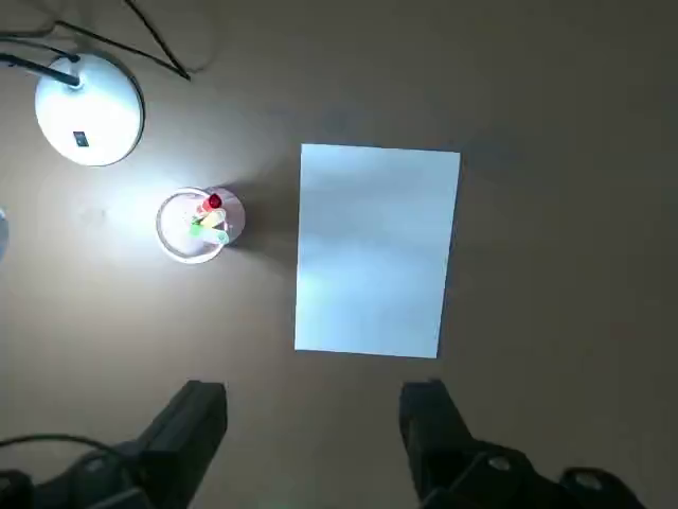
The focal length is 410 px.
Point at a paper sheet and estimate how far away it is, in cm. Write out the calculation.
Location: (375, 206)
Opposite edges: (368, 354), (381, 148)
Size in pixels = sqrt((381 - 368)^2 + (354 - 148)^2) = 206 px
Physical size: about 29.5 cm
Depth = focal length * physical size / size in pixels = 410 * 29.5 / 206 = 58.7 cm
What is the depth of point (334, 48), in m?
0.520
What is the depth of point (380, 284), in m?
0.586
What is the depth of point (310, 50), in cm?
52.1
